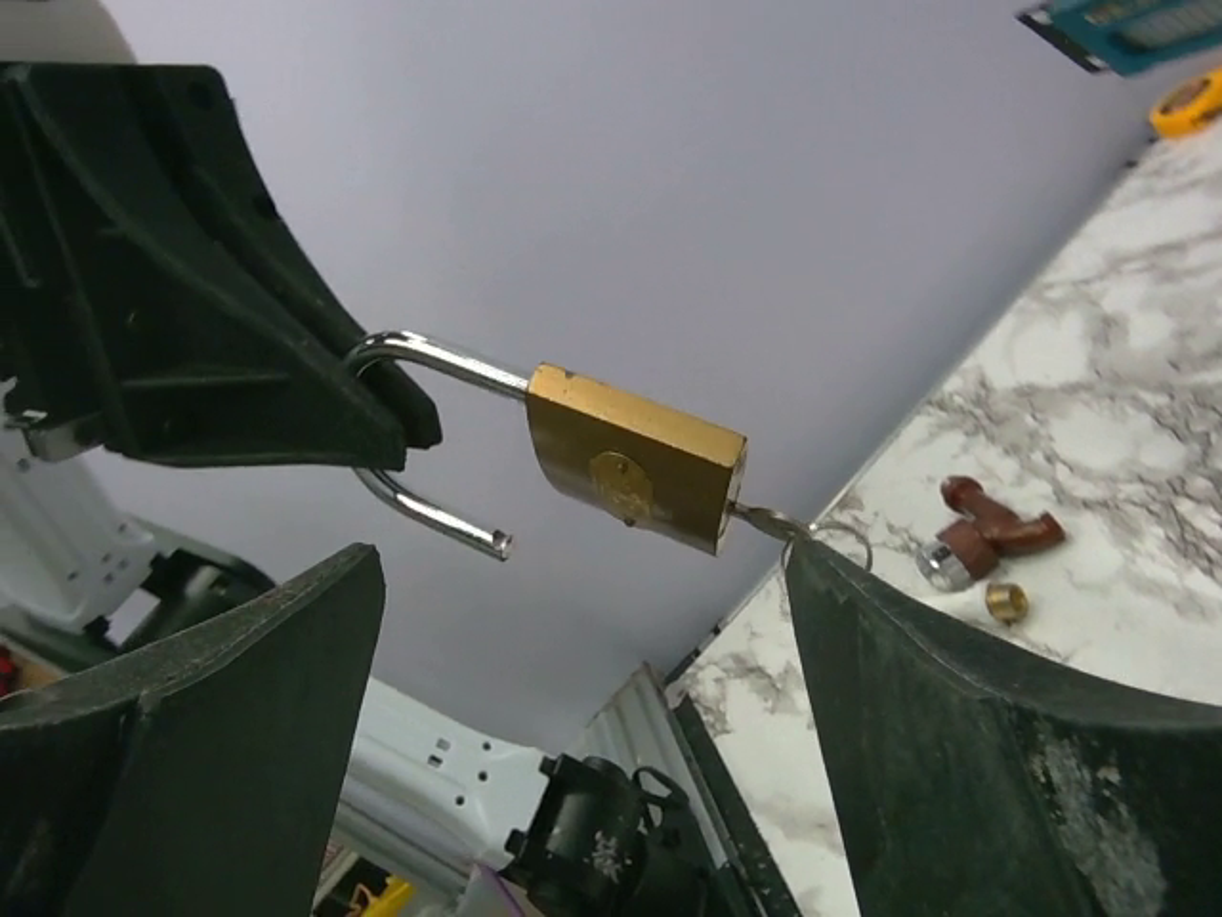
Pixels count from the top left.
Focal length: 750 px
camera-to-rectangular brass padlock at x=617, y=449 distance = 0.165 meters
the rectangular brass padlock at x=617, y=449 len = 0.049 meters
